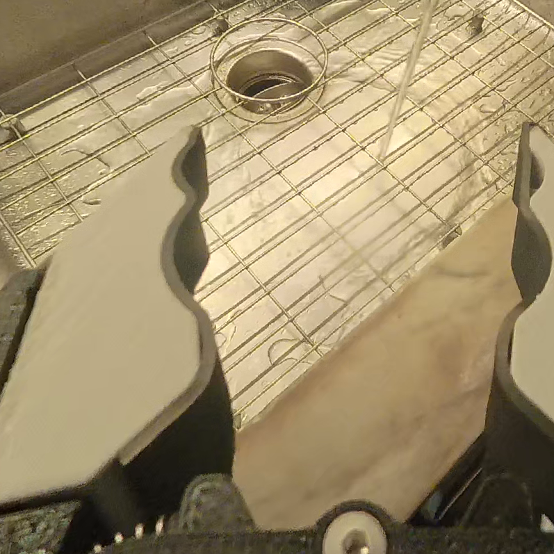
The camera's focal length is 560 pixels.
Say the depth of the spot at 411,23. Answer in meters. That's 0.585 m.
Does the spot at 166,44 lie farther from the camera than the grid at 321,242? Yes.
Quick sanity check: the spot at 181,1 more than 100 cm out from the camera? No.
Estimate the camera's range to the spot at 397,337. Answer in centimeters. It's about 27.3 cm away.
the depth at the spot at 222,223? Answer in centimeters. 50.4 cm.
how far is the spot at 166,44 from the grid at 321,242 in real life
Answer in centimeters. That's roughly 28.5 cm.
